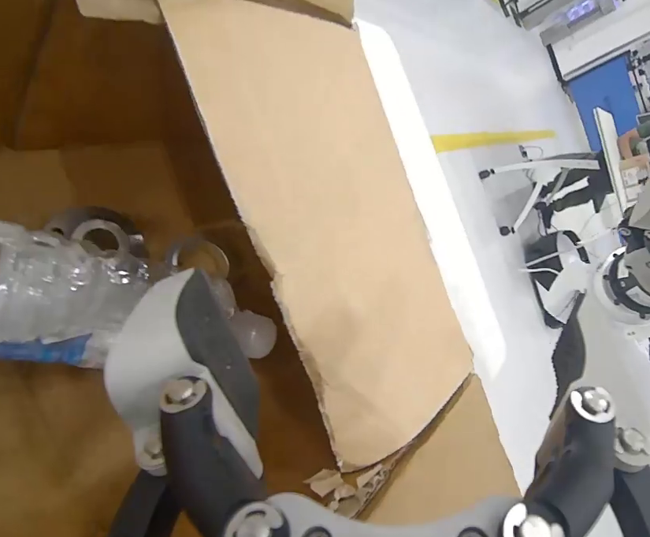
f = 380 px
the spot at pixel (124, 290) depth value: 24.5 centimeters
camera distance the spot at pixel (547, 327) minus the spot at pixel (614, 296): 220.5 centimeters
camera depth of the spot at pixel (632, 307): 28.9 centimeters
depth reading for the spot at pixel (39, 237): 21.3 centimeters
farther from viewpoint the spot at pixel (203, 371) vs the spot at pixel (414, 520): The spot at pixel (414, 520)
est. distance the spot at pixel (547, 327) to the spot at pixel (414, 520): 284.1 centimeters
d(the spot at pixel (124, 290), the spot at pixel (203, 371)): 18.1 centimeters
